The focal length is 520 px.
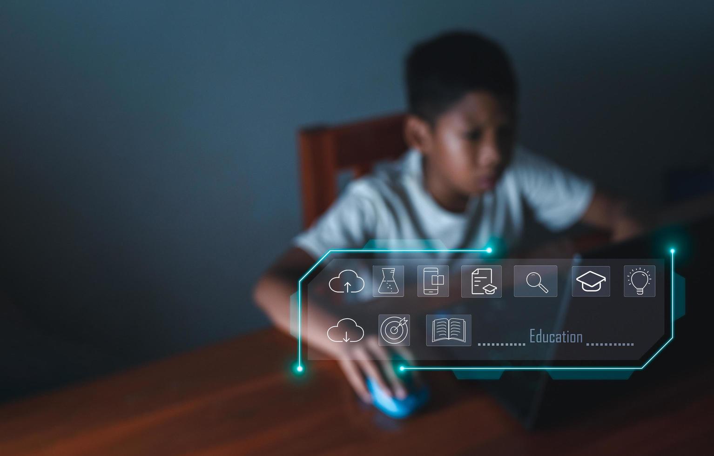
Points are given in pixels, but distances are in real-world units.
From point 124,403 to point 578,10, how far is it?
1.15 m

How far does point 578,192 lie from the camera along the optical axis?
906 millimetres

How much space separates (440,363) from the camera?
52cm

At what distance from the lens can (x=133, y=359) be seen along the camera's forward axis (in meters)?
0.96

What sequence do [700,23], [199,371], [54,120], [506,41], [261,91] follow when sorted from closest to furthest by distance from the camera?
[199,371] → [54,120] → [261,91] → [506,41] → [700,23]

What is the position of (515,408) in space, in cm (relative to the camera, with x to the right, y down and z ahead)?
(14, 16, 45)

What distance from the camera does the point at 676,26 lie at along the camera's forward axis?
127 centimetres

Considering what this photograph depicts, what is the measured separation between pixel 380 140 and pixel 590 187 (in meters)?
0.39

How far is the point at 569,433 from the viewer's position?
44cm

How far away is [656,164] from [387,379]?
130 centimetres

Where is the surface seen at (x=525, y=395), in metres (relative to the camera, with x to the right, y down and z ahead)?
(0.14, 0.14, 0.44)

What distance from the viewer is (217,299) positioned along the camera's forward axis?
1.03 metres

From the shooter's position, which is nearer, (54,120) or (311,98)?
(54,120)

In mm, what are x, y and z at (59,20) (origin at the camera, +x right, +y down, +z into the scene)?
(-417, -291, 729)

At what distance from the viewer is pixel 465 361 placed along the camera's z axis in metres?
0.49

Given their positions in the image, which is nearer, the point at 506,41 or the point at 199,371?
the point at 199,371

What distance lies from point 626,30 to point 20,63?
1.22 m

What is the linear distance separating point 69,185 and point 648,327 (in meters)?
0.79

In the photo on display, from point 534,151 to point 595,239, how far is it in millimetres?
521

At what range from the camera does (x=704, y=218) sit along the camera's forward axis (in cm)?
37

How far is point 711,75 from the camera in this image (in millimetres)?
1392

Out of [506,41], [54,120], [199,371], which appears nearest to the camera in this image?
[199,371]

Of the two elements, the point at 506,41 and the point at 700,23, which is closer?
the point at 506,41
